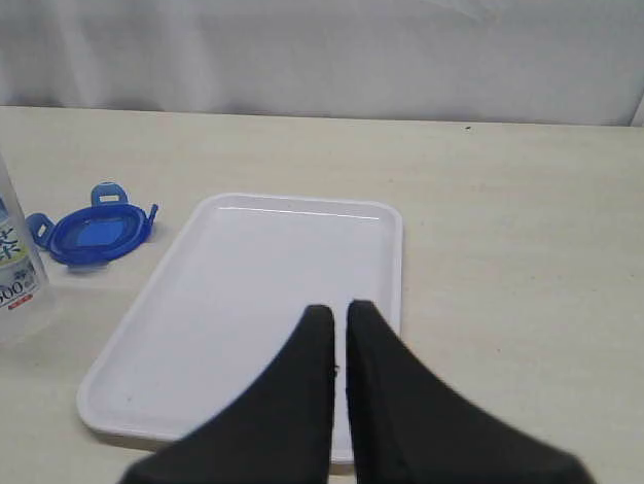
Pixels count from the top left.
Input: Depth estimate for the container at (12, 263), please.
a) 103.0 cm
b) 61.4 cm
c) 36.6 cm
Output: c
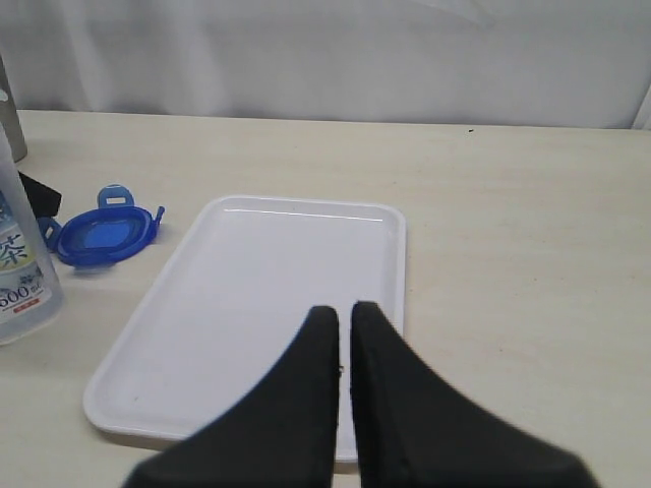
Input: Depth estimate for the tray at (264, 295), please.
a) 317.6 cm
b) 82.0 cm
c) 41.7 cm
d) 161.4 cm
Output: c
